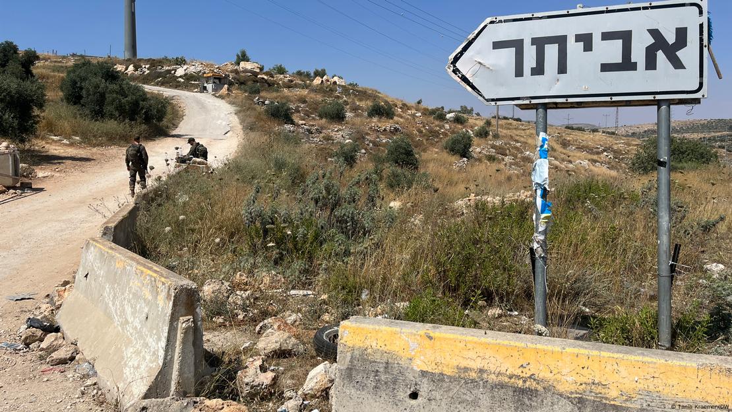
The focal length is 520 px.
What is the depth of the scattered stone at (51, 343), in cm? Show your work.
Edge pixels: (40, 351), (62, 333)
Actual size ≈ 22.7 cm
Size in pixels = √((62 - 40)² + (351 - 333)²) = 28 px
Distance = focal length × actual size / size in pixels = 520 × 22.7 / 28 = 421.6 cm
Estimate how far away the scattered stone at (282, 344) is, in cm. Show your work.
Edge pixels: (254, 348), (304, 348)
Actual size ≈ 38.0 cm
Size in pixels = 304 - 254 = 50 px
Distance = focal length × actual size / size in pixels = 520 × 38.0 / 50 = 395.2 cm
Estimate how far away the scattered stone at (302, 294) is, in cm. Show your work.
Edge pixels: (287, 293), (314, 294)
Actual size ≈ 26.2 cm
Size in pixels = √((314 - 287)² + (294 - 293)²) = 27 px
Distance = focal length × actual size / size in pixels = 520 × 26.2 / 27 = 504.6 cm
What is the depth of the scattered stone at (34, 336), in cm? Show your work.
Edge pixels: (20, 341), (45, 332)
Actual size ≈ 22.6 cm
Size in pixels = √((45 - 20)² + (341 - 332)²) = 27 px
Distance = focal length × actual size / size in pixels = 520 × 22.6 / 27 = 435.3 cm
